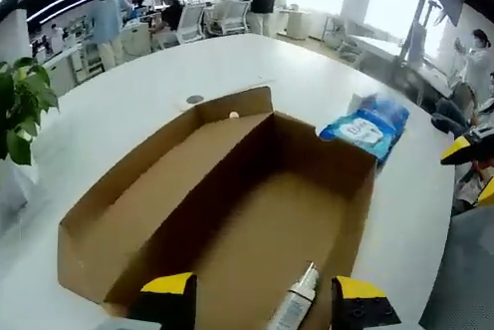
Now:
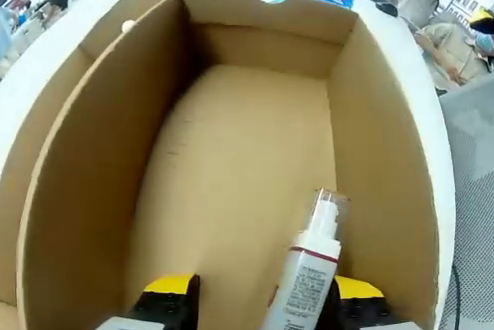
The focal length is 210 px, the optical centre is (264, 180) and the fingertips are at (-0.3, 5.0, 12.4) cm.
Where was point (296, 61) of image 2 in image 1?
[333, 180]
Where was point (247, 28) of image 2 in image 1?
[307, 149]
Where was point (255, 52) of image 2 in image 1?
[309, 167]
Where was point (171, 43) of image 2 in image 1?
[259, 147]
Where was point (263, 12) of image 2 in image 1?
[318, 144]
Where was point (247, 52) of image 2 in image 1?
[304, 165]
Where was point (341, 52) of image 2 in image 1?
[362, 181]
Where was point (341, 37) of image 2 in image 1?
[364, 171]
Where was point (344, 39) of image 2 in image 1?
[365, 173]
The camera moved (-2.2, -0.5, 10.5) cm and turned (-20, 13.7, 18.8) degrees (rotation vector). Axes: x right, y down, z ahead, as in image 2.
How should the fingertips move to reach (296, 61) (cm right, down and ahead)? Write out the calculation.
Same point in image 1: (333, 180)
Lens distortion: too large to triangulate
Estimated depth ~ 18.3 cm
Right of the camera ~ 3.2 cm
Down from the camera ~ -11.8 cm
From the fingertips = (right, down, depth) - fingertips = (3.2, -11.8, 18.3) - (-0.3, 5.0, 12.4) = (3.5, -16.8, 5.9) cm
Between the fingers? no
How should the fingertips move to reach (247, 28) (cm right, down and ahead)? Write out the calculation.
Same point in image 1: (307, 149)
Lens distortion: too large to triangulate
Estimated depth ~ 15.0 cm
Right of the camera ~ -1.5 cm
Down from the camera ~ -13.5 cm
From the fingertips = (right, down, depth) - fingertips = (-1.5, -13.5, 15.0) - (-0.3, 5.0, 12.4) = (-1.2, -18.5, 2.6) cm
Between the fingers? no
